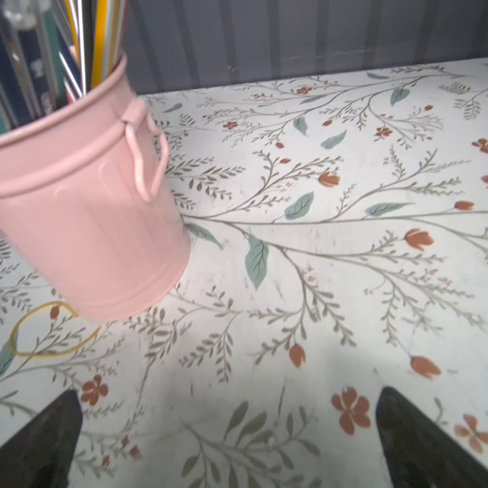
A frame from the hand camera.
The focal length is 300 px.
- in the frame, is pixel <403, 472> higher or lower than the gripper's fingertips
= lower
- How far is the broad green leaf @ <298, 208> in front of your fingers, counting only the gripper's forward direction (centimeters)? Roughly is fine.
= 14
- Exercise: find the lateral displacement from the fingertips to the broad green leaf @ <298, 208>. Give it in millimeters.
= right 54
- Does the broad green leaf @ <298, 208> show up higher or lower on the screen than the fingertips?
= higher
